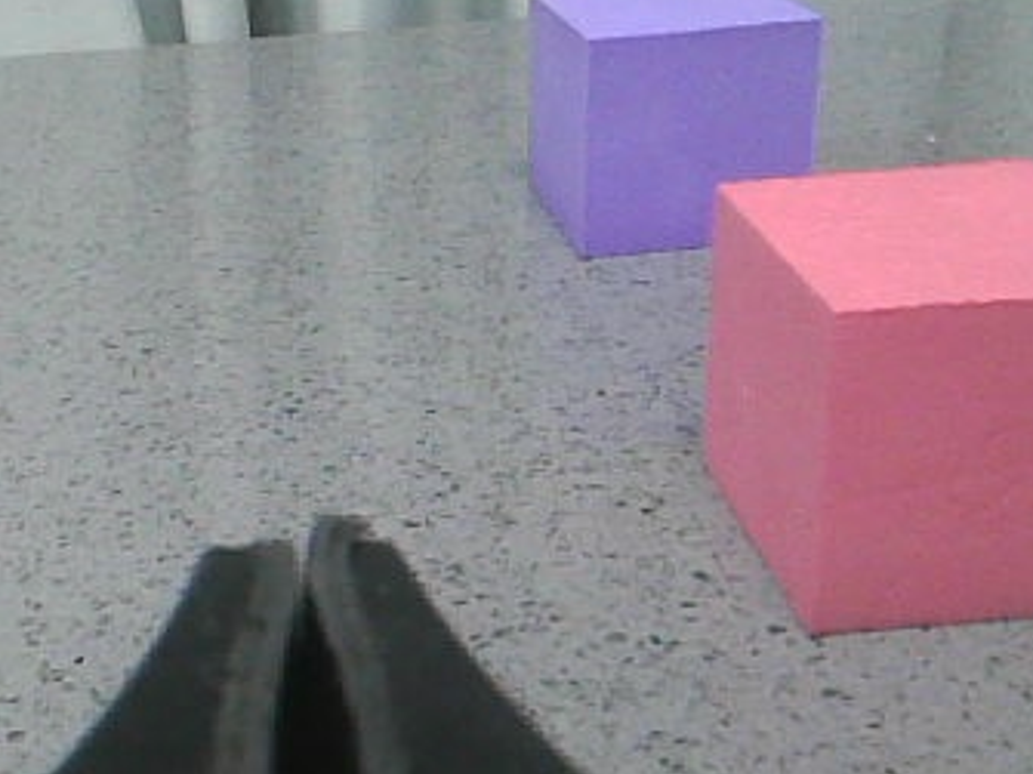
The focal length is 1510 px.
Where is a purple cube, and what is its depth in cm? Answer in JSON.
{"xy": [673, 84], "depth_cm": 38.4}
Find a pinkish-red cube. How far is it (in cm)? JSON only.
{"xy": [960, 359], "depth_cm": 23.1}
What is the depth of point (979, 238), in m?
0.249
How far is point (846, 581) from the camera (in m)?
0.246
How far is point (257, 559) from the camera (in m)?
0.113
